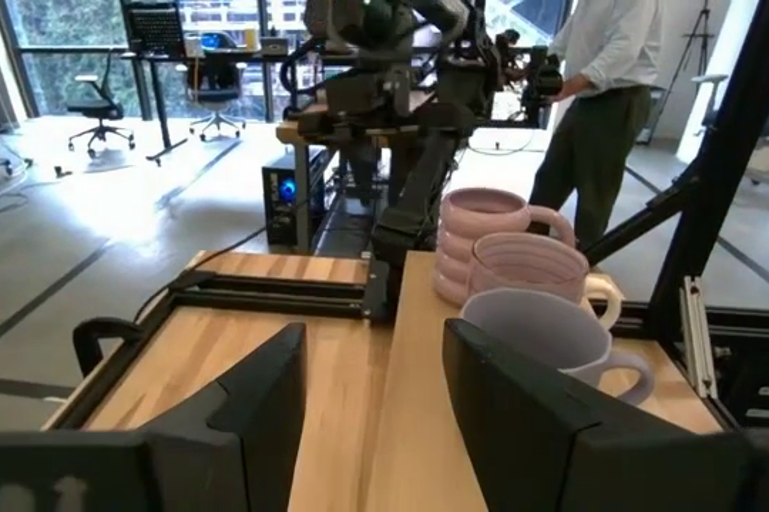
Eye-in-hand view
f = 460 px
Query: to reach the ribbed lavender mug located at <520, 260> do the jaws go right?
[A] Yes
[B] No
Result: [A]
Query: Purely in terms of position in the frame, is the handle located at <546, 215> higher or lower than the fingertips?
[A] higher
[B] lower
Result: [A]
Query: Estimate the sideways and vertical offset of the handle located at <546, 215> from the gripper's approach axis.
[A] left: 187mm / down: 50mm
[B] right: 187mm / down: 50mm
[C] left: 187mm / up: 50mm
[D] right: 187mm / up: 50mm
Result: [B]
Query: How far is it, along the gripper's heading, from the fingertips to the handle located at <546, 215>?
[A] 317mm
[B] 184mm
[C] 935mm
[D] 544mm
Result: [A]
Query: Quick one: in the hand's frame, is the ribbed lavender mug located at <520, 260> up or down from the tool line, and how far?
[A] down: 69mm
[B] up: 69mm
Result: [A]
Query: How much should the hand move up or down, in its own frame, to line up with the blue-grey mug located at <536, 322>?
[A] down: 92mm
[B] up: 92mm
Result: [A]
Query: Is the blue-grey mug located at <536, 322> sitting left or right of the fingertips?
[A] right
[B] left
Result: [A]
